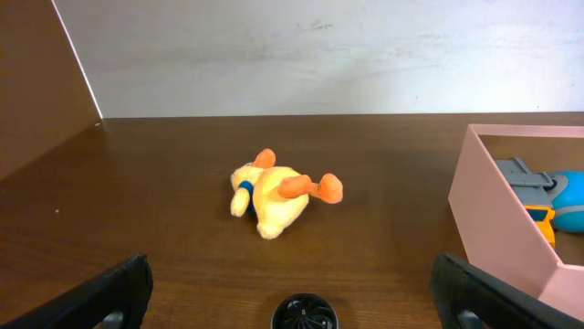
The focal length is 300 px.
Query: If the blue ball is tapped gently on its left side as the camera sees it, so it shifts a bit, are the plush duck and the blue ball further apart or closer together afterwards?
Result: Further apart
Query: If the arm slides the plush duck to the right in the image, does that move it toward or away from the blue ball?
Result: Toward
